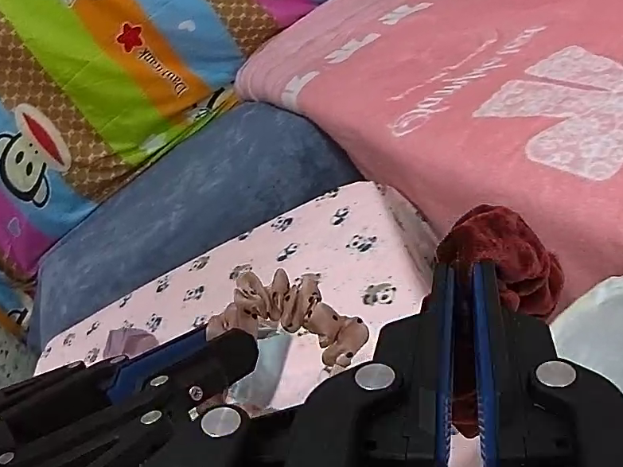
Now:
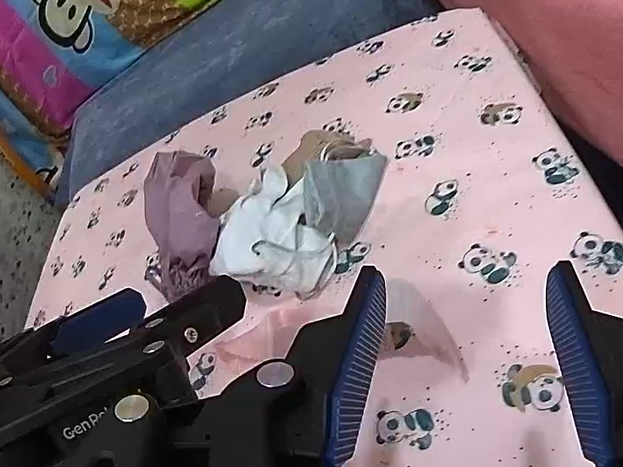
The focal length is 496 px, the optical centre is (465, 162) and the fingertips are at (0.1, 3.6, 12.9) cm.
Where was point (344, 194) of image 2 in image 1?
[256, 370]
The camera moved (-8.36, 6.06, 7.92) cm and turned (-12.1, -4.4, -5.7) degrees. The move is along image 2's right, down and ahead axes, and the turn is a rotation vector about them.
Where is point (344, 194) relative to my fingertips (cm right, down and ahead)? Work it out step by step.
Same point in image 1: (256, 370)
Lens distortion: too large to triangulate
Estimated depth ~ 36.3 cm
Right of the camera ~ -9.0 cm
Down from the camera ~ 2.4 cm
From the fingertips = (right, down, depth) - fingertips = (-9.0, 2.4, 36.3) - (0.1, 3.6, 12.9) = (-9.1, -1.2, 23.4) cm
Between the fingers? no
